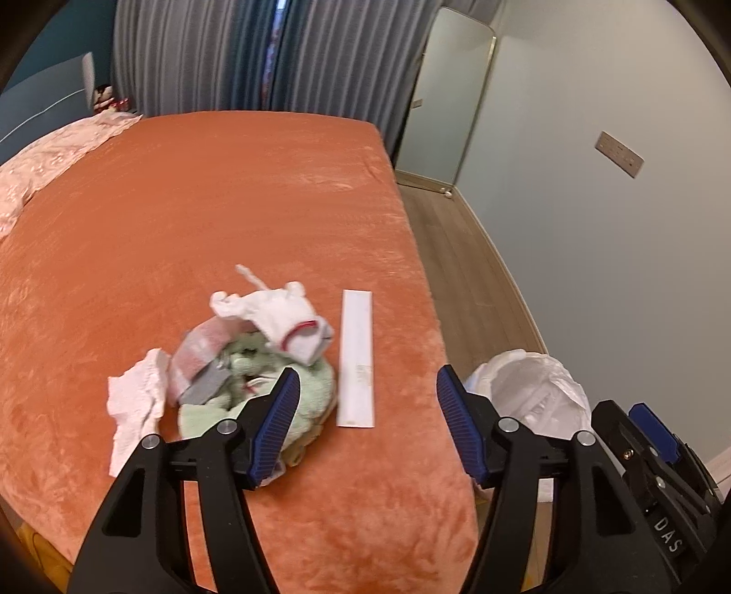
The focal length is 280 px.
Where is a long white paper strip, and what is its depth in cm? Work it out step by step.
Position in the image: (357, 361)
Edge pixels: (339, 358), (373, 360)
Size in the image = √((373 − 339)² + (360 − 358)²) = 34 px
Real size ≈ 4.5 cm
Distance = focal length × real size ÷ size in the image = 280 × 4.5 ÷ 34 = 37.1 cm
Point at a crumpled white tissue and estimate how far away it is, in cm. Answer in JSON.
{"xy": [137, 402], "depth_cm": 22.8}
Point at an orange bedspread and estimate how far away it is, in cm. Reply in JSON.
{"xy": [229, 220], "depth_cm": 52.4}
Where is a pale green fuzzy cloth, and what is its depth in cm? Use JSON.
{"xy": [256, 379], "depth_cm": 30.1}
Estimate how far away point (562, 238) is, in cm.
101.1
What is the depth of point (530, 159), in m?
1.18
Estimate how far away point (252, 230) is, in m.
0.51
